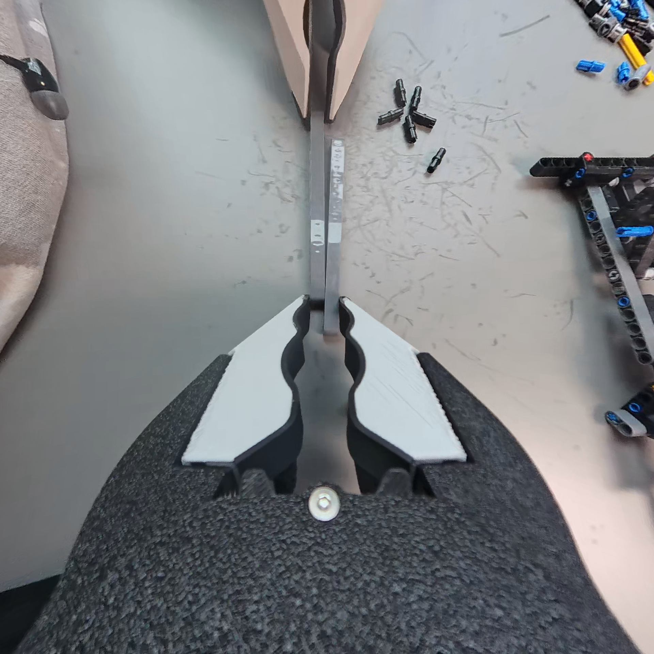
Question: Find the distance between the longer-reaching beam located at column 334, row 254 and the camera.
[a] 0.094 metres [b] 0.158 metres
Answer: [b]

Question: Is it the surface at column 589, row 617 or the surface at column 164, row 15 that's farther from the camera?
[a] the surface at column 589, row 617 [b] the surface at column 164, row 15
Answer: [b]

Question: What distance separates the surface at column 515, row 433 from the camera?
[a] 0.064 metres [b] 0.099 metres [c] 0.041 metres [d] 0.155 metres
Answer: [d]

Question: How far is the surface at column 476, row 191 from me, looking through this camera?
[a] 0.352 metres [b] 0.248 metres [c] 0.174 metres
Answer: [c]

